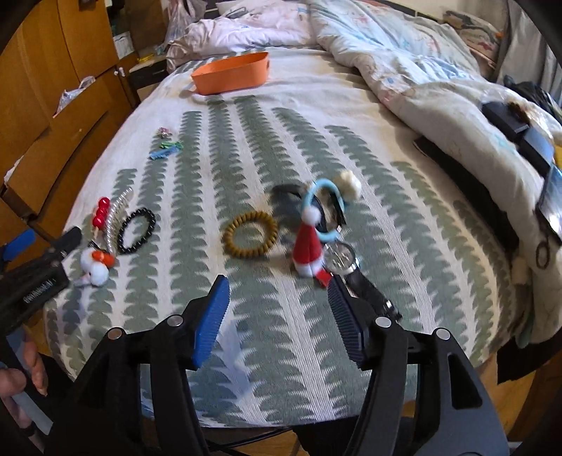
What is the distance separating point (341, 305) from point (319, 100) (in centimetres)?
42.7

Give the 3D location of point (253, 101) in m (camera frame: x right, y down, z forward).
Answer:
(-0.048, -0.258, 0.397)

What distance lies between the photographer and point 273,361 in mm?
164

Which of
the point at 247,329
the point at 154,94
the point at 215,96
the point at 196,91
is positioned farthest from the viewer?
the point at 154,94

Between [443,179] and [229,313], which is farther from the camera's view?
[443,179]

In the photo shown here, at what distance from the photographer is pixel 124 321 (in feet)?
0.573

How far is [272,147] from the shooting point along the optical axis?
11.61 inches

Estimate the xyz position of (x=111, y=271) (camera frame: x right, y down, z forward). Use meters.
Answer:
(-0.210, 0.058, 0.214)

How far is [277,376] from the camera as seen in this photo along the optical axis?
0.156m

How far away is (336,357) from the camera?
16.1 cm

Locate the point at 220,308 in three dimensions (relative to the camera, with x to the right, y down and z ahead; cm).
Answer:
(-2.7, 4.0, 9.7)

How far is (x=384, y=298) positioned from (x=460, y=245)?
0.139 m

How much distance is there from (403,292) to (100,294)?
343mm

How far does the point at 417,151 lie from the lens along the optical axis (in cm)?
32.2

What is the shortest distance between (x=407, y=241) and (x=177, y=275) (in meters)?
0.256

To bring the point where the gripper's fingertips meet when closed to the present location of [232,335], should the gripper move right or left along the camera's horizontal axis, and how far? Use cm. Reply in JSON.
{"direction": "left", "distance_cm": 4.2}

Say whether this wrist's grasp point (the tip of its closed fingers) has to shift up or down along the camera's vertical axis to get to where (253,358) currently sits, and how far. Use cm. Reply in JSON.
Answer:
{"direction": "down", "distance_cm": 8.1}

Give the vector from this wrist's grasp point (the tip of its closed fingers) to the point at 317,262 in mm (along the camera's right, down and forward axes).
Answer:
(35, -3, 65)

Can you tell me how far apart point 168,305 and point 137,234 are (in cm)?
11.5

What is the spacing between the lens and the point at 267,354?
0.168 meters

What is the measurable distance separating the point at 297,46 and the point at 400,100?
2.361ft

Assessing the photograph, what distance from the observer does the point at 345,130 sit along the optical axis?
0.322 m

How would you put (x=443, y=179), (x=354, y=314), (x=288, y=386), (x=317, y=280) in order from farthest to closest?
(x=443, y=179), (x=317, y=280), (x=288, y=386), (x=354, y=314)

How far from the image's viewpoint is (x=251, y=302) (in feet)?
0.641

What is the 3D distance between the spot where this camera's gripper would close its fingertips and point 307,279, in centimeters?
8.1

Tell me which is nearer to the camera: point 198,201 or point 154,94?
point 198,201

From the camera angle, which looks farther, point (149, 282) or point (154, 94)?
point (154, 94)
